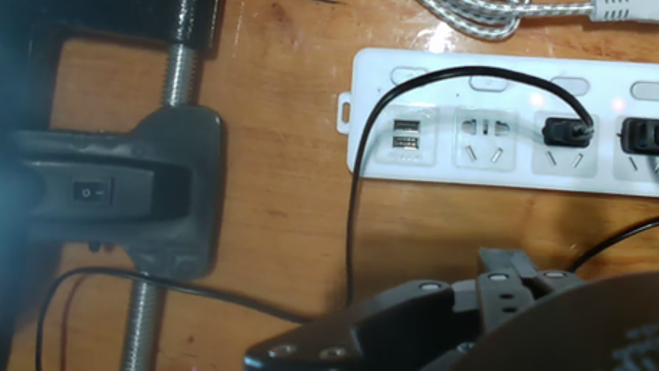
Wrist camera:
Compared with the socket located at 487,127, which side is the small switch located at 649,91 on in the image, left or right?
Answer: Right
If the black plug located at 566,133 marks the destination, how far should the small switch located at 649,91 travel left/right, up/down and forward/back as the camera sees it?
Answer: Left 4.9 cm; down 2.1 cm; back 2.2 cm
Is the socket located at 487,127 narrow enough for the robot's fingers, which open to 5.4 cm? Yes or no?
Answer: Yes
